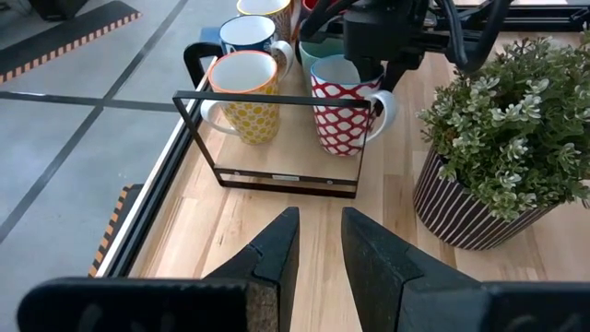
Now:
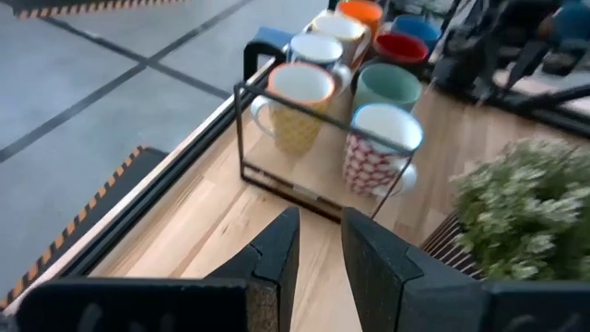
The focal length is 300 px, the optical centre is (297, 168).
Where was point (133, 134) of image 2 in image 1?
[113, 177]
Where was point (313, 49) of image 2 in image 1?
[244, 33]
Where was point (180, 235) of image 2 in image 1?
[179, 261]
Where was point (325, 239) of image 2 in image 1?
[321, 215]
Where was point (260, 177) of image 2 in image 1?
[238, 177]
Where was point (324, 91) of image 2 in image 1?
[268, 72]
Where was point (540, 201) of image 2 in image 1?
[502, 109]
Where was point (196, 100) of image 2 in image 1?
[163, 124]
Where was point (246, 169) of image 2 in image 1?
[222, 174]
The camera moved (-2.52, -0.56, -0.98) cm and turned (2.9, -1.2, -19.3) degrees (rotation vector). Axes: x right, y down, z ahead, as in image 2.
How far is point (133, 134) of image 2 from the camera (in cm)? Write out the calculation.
In image 1: (113, 177)
Lens distortion: small
Without the rotation = (113, 177) rotated by (-2.9, 1.2, 19.3) degrees = (127, 132)
Disparity in x = 127 − 133 = -6 px, too small to triangulate
Depth ≈ 164.4 cm
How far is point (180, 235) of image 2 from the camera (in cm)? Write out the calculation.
In image 1: (179, 261)
Lens distortion: small
Without the rotation = (179, 261) rotated by (-2.9, 1.2, 19.3) degrees = (158, 233)
Disparity in x = 158 − 180 = -22 px
Pixels from centre = 158 − 297 = -139 px
Depth = (focal length × move right − pixels from centre × move ahead) ÷ disparity = (300 × (-2.52) − (-139) × (-0.98)) ÷ (-22) = (-756 − 136.22) ÷ (-22) = -892.22 ÷ (-22) = 40.6 cm
